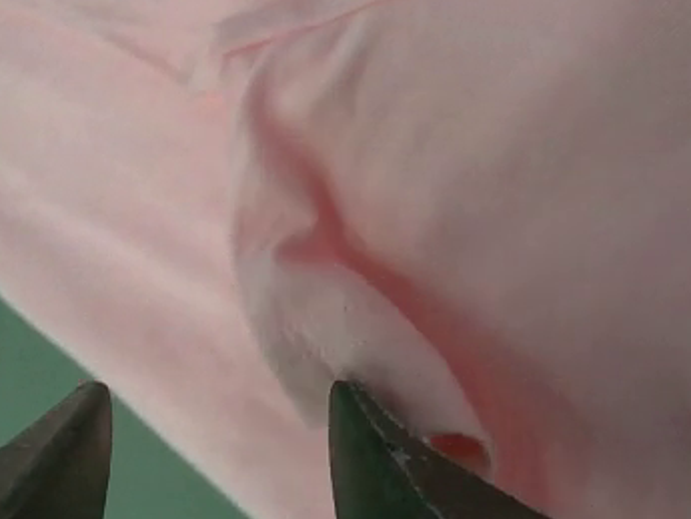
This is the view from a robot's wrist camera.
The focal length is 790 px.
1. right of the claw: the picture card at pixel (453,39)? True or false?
I can't answer that: there isn't a picture card in the photo.
